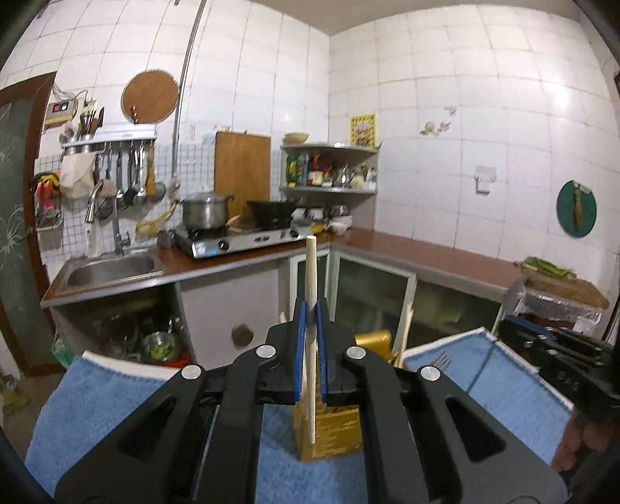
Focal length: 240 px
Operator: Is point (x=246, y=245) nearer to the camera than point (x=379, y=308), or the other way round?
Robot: point (x=246, y=245)
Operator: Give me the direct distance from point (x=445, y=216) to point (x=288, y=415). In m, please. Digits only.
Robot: 1.55
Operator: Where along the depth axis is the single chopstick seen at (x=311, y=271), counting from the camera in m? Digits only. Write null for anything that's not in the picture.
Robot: 0.13
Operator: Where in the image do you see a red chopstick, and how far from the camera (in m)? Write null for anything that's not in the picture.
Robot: null
